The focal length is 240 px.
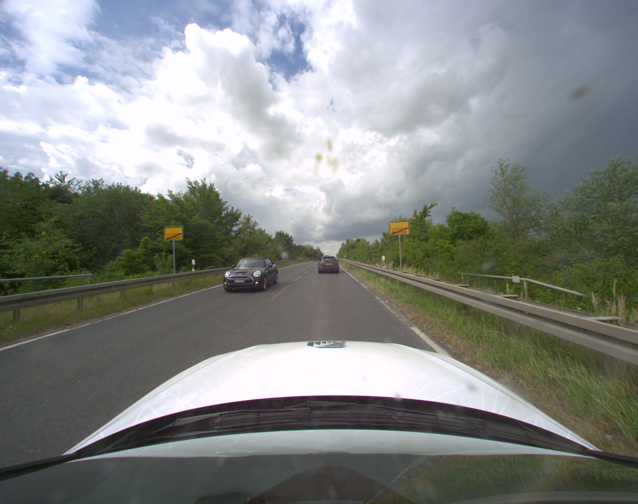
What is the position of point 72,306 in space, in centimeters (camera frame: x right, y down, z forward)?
(-698, 154, 665)

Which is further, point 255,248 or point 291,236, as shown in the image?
point 291,236

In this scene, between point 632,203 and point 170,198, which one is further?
point 170,198

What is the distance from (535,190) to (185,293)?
62.3 ft

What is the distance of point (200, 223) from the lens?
17.3 meters

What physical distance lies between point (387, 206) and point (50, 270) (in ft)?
57.7

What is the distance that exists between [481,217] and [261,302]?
13812mm

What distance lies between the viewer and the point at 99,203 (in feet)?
58.6

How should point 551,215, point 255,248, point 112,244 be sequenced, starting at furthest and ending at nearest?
point 255,248
point 112,244
point 551,215

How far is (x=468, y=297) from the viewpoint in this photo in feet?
14.6

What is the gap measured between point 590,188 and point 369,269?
11.6m

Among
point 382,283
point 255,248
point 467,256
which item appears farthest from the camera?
point 255,248

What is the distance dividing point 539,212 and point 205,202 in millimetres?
23353

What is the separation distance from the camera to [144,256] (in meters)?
15.9

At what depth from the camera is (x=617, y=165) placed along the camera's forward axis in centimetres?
1101

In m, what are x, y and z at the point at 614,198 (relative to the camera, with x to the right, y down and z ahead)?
(12.44, -2.19, 10.22)

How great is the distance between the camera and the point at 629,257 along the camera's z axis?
9586mm

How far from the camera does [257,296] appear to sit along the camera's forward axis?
8659 mm

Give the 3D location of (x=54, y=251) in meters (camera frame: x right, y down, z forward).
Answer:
(-13.12, 0.04, 11.64)

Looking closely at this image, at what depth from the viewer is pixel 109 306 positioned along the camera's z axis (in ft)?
23.1

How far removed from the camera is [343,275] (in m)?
16.8

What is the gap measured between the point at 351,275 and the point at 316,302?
10.0 metres

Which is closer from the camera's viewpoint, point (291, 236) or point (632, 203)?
point (632, 203)
